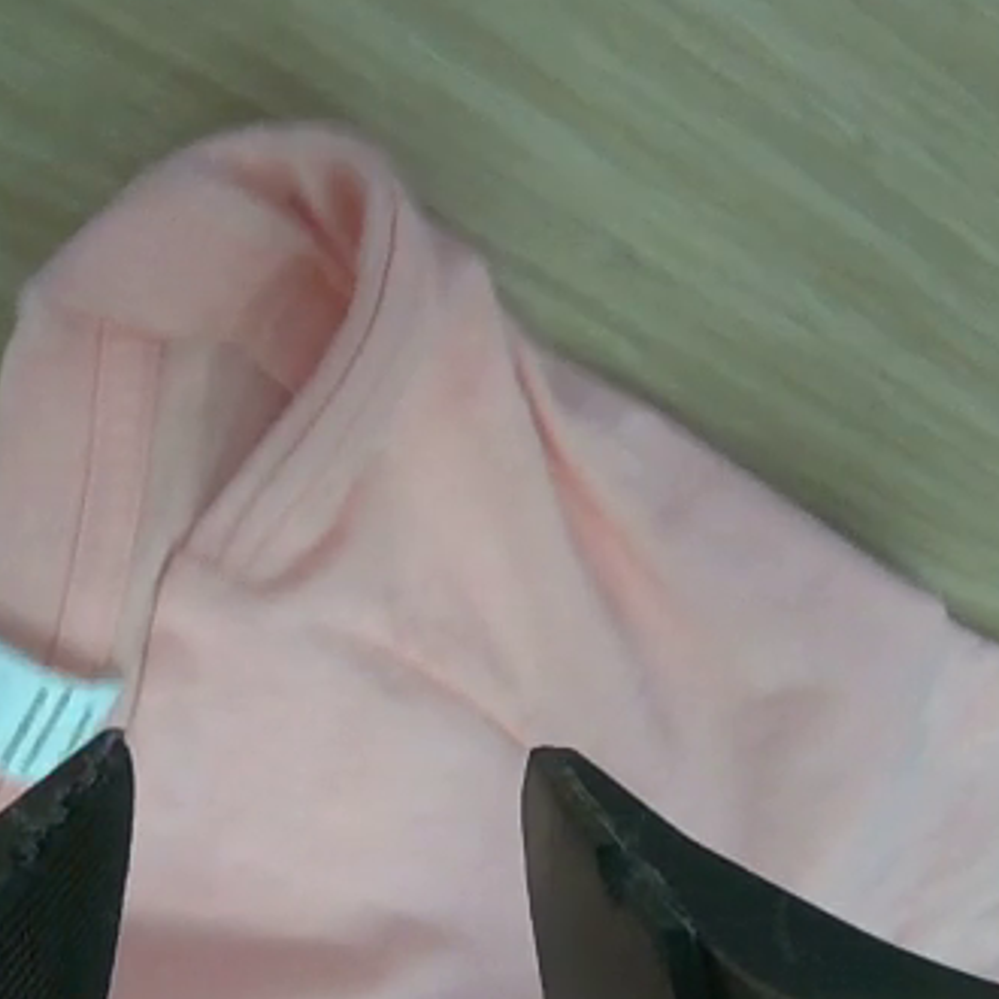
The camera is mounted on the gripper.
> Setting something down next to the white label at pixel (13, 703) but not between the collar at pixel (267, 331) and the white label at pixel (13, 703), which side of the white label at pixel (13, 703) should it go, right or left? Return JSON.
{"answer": "left"}
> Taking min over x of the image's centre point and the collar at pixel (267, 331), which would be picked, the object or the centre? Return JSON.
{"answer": "the object"}
